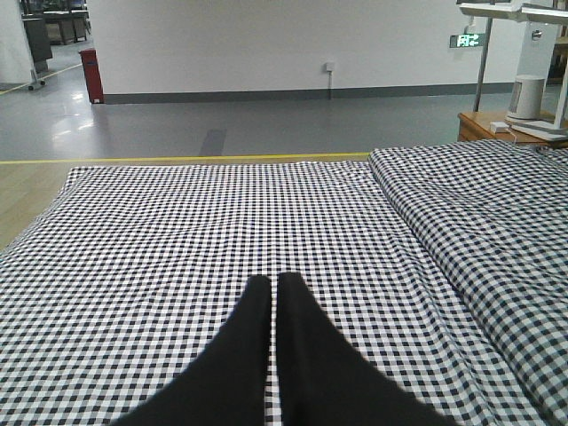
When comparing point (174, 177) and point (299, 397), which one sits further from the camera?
point (174, 177)

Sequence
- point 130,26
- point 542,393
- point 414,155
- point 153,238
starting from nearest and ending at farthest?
point 542,393 < point 153,238 < point 414,155 < point 130,26

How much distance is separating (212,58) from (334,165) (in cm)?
316.1

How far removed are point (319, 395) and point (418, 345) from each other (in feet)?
2.35

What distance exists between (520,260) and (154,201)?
0.90 m

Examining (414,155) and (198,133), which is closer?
(414,155)

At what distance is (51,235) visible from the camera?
1.08m

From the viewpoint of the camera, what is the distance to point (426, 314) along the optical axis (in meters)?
0.77

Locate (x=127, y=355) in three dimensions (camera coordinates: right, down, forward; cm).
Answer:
(-23.1, 25.3, 70.6)

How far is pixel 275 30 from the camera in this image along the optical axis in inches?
164.14

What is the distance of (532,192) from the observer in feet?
3.43

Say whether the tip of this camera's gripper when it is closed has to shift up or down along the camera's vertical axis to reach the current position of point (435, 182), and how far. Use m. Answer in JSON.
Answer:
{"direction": "up", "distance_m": 0.067}

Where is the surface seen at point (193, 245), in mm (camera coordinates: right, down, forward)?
(-183, 114, 1014)

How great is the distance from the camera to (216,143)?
325.3 cm

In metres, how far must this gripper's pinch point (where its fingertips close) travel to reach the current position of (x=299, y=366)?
0.05

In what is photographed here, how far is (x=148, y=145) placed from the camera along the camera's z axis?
3274 mm

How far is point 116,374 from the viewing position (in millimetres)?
670

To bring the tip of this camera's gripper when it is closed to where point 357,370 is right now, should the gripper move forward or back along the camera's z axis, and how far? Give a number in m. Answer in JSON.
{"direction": "back", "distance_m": 0.046}

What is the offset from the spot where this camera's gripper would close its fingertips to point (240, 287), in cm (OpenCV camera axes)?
(-6.4, 14.9, 74.4)

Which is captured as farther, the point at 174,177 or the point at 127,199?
the point at 174,177

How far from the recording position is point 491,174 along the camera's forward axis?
1.16 meters

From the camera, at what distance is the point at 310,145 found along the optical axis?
3.12 metres

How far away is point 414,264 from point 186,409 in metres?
0.91

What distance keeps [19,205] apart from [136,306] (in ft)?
6.40

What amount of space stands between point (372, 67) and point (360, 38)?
294 mm

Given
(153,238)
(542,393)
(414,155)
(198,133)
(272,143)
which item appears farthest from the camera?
(198,133)

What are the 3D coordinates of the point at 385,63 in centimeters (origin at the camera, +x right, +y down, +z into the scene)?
(109.7, -129.1, 430.1)
